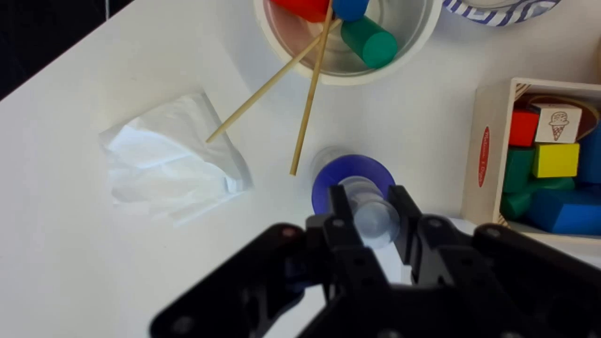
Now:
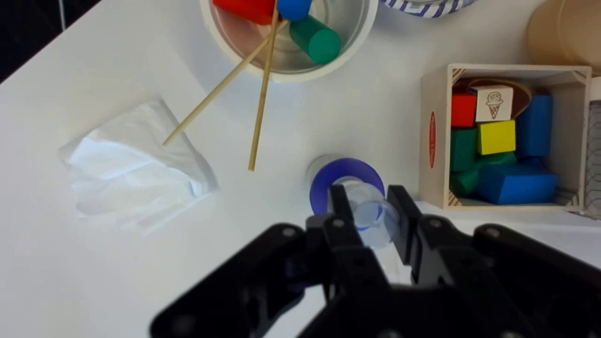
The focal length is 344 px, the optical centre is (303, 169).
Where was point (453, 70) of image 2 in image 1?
[517, 85]
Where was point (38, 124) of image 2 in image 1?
[82, 107]
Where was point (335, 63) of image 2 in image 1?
[389, 68]
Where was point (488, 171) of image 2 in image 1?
[542, 196]
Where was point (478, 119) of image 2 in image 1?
[538, 139]
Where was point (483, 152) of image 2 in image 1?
[540, 175]
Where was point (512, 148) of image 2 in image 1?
[573, 174]
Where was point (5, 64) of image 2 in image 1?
[51, 41]
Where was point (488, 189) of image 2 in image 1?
[542, 216]
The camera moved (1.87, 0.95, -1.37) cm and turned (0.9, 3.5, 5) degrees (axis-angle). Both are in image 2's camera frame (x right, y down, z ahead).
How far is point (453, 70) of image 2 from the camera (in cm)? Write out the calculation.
Match in image 1: (517, 85)
Lens distortion: small
Corrected for the turn = (517, 85) rotated by (-0.9, -3.5, -5) degrees = (481, 77)
Shift in x = 481 − 453 = 28 px
Pixels from centre = 481 − 303 = 178 px
Depth = (focal length × move right − pixels from centre × move ahead) ÷ shift = (344 × 1.87 − 178 × (-1.37)) ÷ 28 = (643.28 − (-243.86)) ÷ 28 = 887.14 ÷ 28 = 31.7 cm
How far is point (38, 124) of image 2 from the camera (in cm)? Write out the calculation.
Match in image 1: (82, 107)
Lens distortion: small
Corrected for the turn = (82, 107) rotated by (-0.9, -3.5, -5) degrees = (47, 131)
Shift in x = 47 − 38 = 9 px, too small to triangulate
Estimated depth ≈ 35.7 cm
